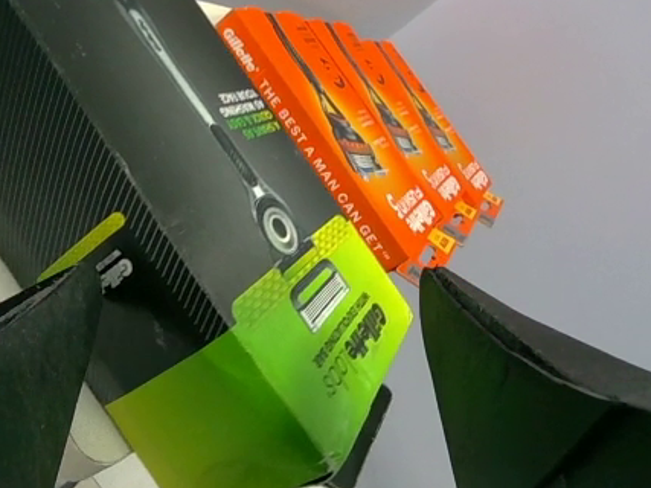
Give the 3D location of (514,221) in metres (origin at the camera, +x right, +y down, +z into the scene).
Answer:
(0.214, -0.026, 0.697)

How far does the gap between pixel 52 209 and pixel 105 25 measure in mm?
57

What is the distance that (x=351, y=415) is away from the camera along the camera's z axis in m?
0.172

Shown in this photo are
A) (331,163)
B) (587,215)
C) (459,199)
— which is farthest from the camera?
(587,215)

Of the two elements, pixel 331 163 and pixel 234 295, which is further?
pixel 331 163

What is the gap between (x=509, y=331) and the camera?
0.339 feet

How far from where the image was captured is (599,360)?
0.093 metres

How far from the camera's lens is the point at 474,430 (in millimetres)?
113

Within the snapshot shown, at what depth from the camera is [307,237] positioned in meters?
0.200

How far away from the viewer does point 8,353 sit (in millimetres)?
96

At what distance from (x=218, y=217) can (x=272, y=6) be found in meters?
0.364

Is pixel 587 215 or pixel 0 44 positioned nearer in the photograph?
pixel 0 44

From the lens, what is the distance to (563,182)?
0.667 metres

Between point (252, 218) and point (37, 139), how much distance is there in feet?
0.211

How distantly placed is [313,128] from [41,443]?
0.835 ft

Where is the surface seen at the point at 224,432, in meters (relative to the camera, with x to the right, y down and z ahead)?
(-0.027, 0.049, 0.159)

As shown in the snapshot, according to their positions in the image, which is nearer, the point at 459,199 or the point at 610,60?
the point at 459,199

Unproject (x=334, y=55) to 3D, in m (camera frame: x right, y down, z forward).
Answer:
(0.007, -0.137, 0.432)

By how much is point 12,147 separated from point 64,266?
0.035m

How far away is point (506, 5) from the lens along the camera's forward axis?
25.57 inches

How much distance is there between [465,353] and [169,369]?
81 millimetres

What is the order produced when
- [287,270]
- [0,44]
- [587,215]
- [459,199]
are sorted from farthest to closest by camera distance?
1. [587,215]
2. [459,199]
3. [287,270]
4. [0,44]

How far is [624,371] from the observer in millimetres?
89
